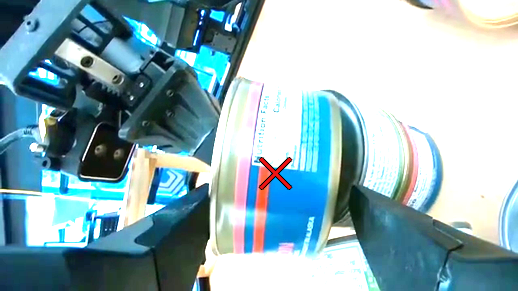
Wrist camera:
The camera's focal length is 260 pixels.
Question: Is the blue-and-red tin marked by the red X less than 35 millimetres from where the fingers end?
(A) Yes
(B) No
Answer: (A) Yes

